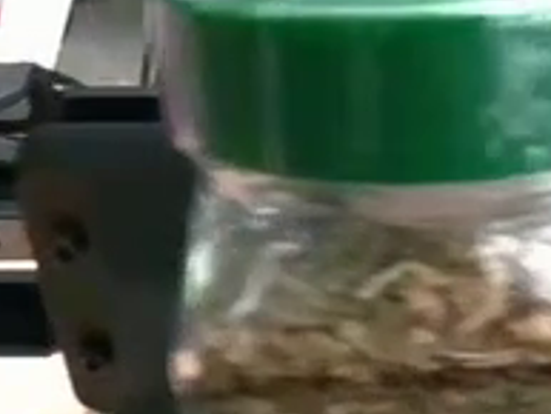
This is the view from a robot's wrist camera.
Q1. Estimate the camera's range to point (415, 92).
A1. From where the picture was taken, point (415, 92) is about 6.7cm away.

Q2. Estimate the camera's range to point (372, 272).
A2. From where the picture was taken, point (372, 272) is about 7.3cm away.

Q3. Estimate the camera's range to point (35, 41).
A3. From where the picture was taken, point (35, 41) is about 223.8cm away.

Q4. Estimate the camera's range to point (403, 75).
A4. From where the picture was taken, point (403, 75) is about 6.6cm away.

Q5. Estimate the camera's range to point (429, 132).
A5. From where the picture was taken, point (429, 132) is about 6.7cm away.

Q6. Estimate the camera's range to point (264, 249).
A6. From where the picture was taken, point (264, 249) is about 7.6cm away.

